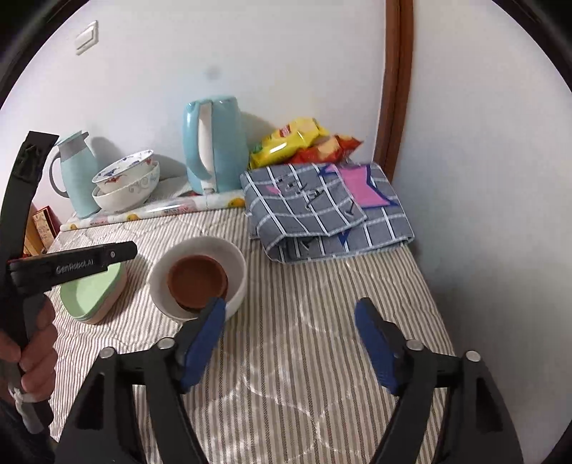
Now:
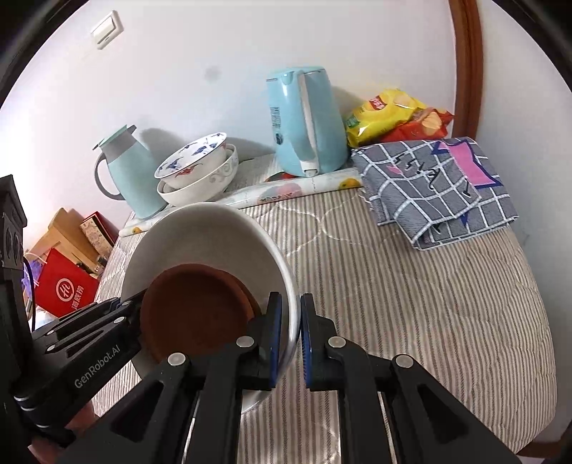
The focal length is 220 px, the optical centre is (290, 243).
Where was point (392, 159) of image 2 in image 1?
[275, 180]
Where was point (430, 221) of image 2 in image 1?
[283, 234]
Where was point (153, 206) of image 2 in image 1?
[91, 207]
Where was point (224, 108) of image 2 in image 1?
[158, 128]
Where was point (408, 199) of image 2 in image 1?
[269, 214]
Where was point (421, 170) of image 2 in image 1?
[302, 191]
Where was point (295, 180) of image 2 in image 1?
[194, 197]
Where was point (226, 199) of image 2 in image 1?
[140, 209]
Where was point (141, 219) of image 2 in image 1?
[80, 218]
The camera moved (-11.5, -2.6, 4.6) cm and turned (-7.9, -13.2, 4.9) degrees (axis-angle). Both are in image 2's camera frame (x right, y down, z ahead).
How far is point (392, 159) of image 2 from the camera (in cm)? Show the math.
In image 1: (275, 180)
Lens distortion: too large to triangulate
Depth by eye ≈ 30.3 cm
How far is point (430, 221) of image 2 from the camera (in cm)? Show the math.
In image 1: (283, 234)
Lens distortion: too large to triangulate
Depth by eye ≈ 22.7 cm
